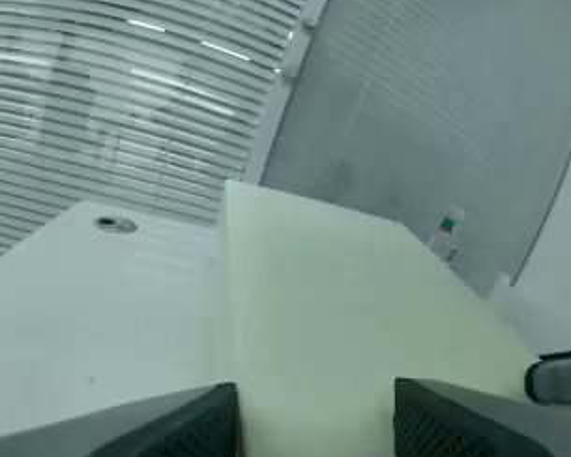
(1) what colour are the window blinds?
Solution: the blinds are a whitish grey.
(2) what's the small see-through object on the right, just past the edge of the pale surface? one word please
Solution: bottle
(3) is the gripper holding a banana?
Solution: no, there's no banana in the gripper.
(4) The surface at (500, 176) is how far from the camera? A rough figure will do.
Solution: 720 mm
